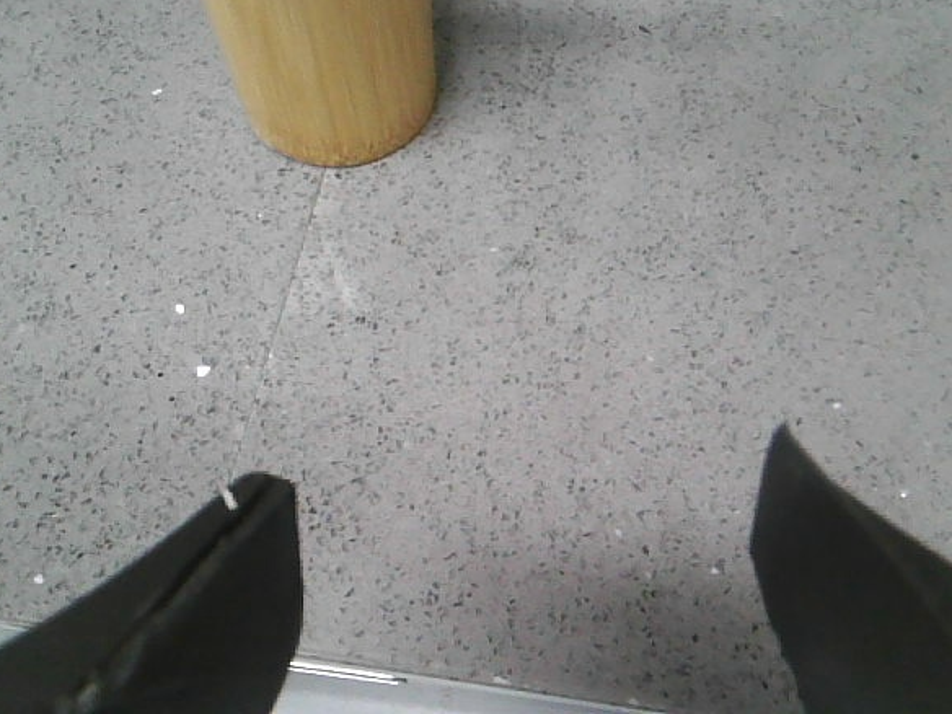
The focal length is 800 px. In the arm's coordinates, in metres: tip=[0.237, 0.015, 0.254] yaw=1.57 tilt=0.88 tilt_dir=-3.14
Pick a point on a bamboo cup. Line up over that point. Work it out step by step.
Bamboo cup: pixel (318, 38)
Going straight down, the gripper lands at: (529, 651)
Gap right in the picture ≈ -0.065 m
Gap up in the picture ≈ 0.178 m
Picture right, in the arm's axes = (cos(yaw), sin(yaw)) = (cos(1.57), sin(1.57)) = (0.001, 1.000)
Picture up, in the arm's axes = (-sin(yaw), cos(yaw)) = (-1.000, 0.001)
Move = gap right × picture right + gap up × picture up = -0.065 × (0.001, 1.000) + 0.178 × (-1.000, 0.001) = (-0.178, -0.065) m
Target = tip + move = (0.237, 0.015) + (-0.178, -0.065) = (0.059, -0.050) m
Distance to move = √((-0.178)² + (-0.065)²) = 0.189 m
Already lined up (within 0.02 m)? 0.189 ≥ 0.02, so no
